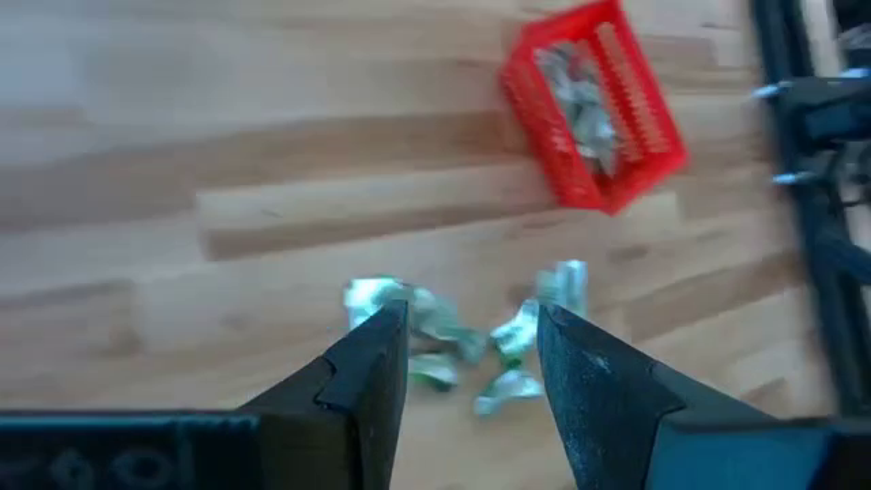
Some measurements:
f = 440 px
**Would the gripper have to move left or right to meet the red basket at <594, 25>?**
Right.

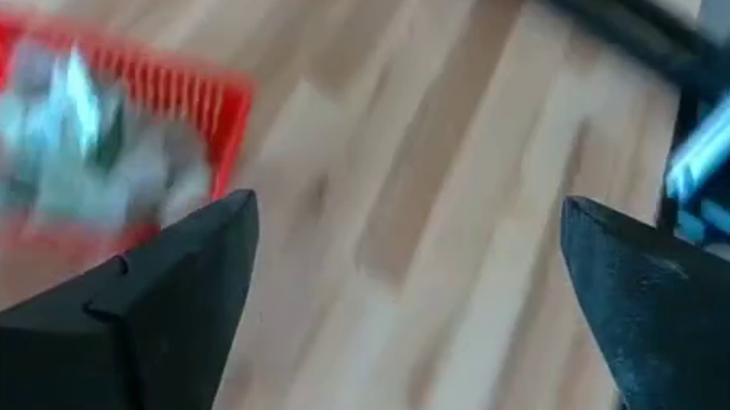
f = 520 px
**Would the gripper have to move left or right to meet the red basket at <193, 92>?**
Left.

